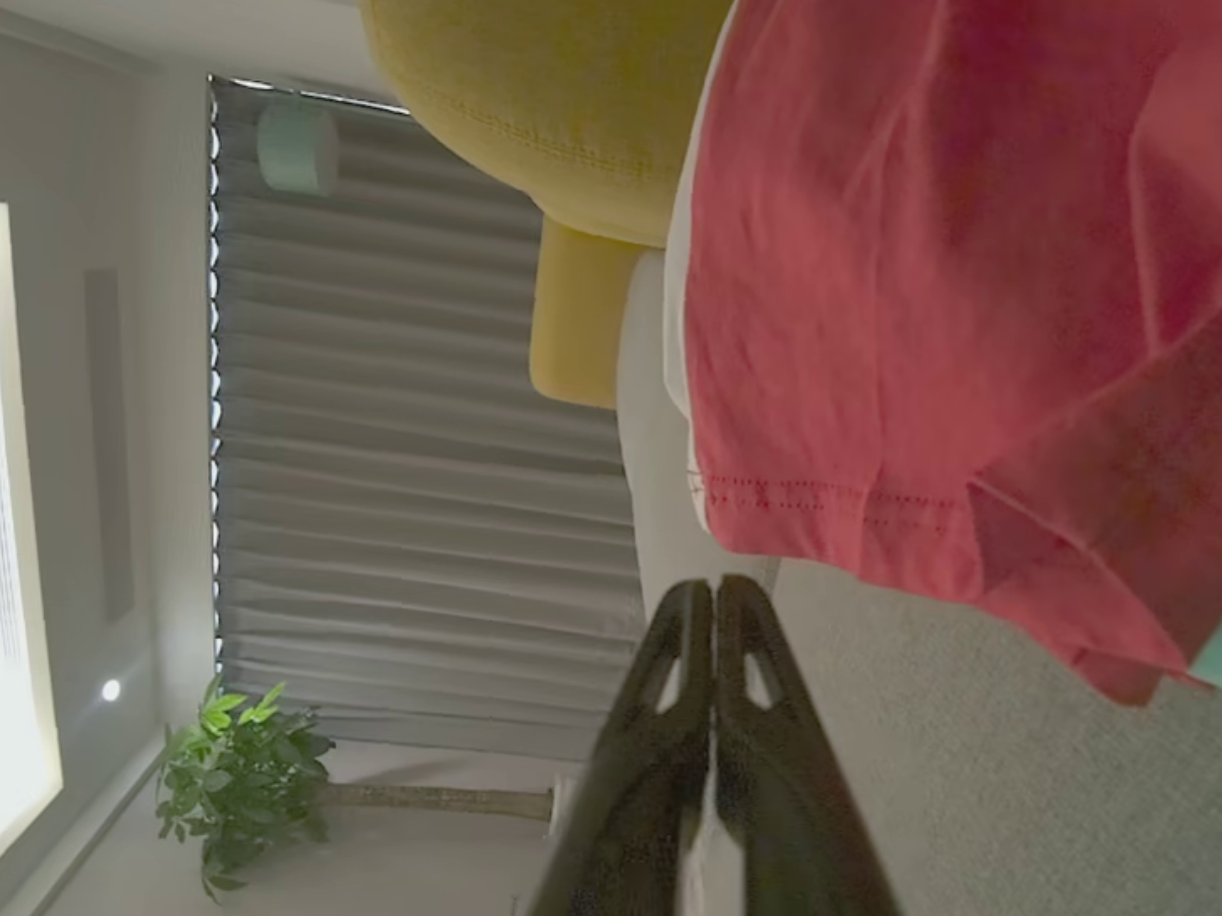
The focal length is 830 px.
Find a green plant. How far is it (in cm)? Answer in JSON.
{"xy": [237, 772], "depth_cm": 335.8}
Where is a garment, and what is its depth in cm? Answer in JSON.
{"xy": [1059, 138], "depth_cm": 13.2}
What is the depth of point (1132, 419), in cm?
11.3
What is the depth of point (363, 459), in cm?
381.9
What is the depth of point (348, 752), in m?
4.104
